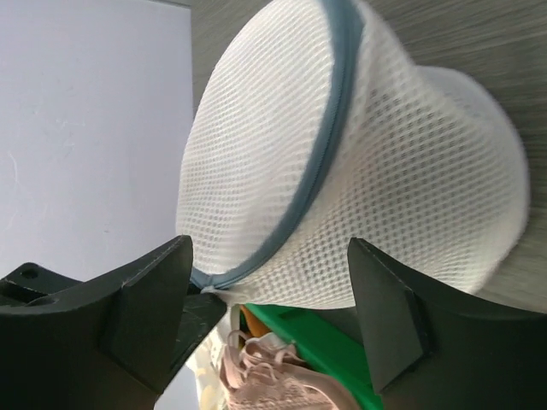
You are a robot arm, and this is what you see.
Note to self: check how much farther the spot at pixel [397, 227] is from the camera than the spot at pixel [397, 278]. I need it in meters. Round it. about 0.05 metres
